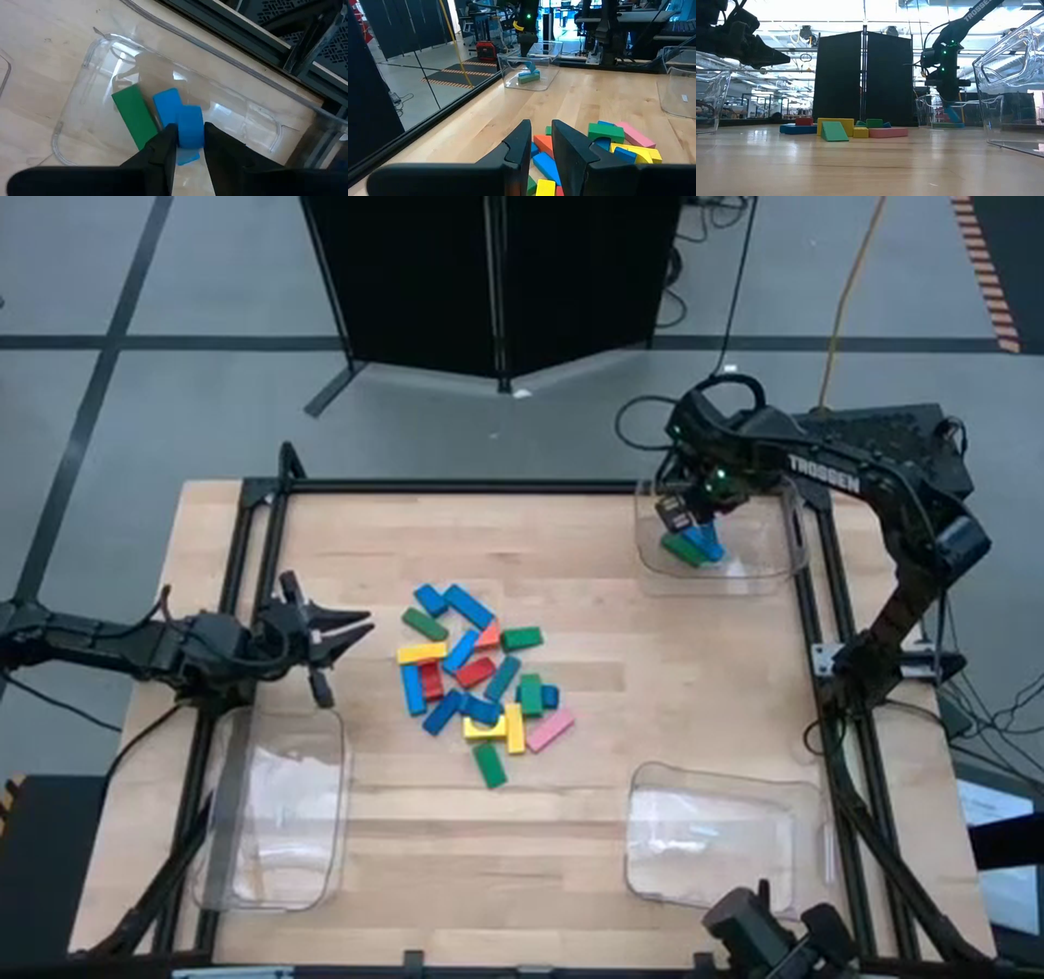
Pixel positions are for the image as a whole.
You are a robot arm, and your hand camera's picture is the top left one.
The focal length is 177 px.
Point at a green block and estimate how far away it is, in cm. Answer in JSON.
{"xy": [133, 117], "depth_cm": 16.3}
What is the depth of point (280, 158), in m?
0.207
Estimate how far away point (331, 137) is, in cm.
18.7
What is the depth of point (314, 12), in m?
0.163
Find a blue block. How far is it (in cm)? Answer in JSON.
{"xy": [190, 126], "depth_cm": 9.9}
